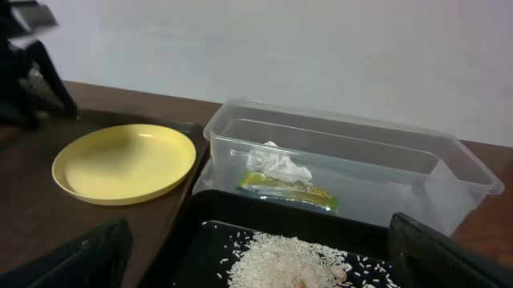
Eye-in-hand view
- approach-axis distance from the gripper tips to the yellow plate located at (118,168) (centimeters): 25
- gripper lateral delta to the yellow plate (centimeters): left by 19
- the large dark brown serving tray located at (45,217) depth (centimeters): 29
- the black tray located at (186,266) forward offset from the jaw tips along the gripper's pointing direction (centimeters): 11
- in-plane offset from the gripper's centerline to the black tray located at (186,266) (centimeters): left by 7, down by 15
- the large dark brown serving tray located at (45,217) L/R of the gripper: left
